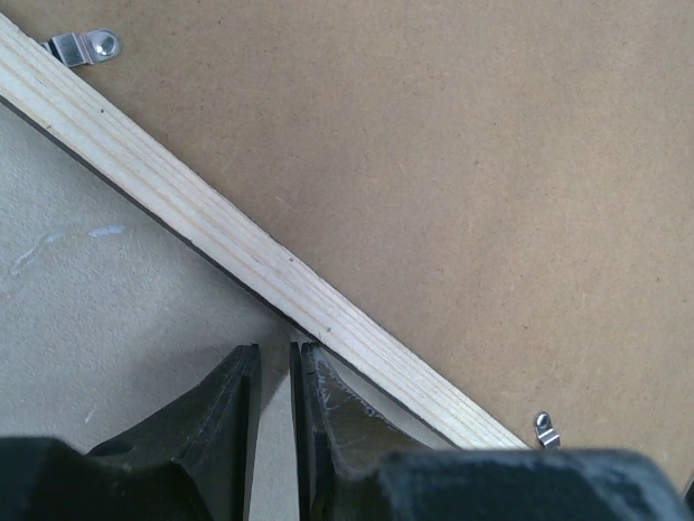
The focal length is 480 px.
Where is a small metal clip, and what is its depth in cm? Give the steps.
Location: (90, 47)
Endpoints: (50, 52), (119, 43)
Size in the image = √((119 − 50)² + (52 − 43)²) = 70 px
Actual size ≈ 1.7 cm
Distance from the camera = focal length × actual size / size in the image = 480 × 1.7 / 70 = 11.7 cm
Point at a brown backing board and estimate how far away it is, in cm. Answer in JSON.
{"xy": [499, 156], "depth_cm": 16.7}
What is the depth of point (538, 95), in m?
0.17
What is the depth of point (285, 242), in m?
0.14
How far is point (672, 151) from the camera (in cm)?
19.6
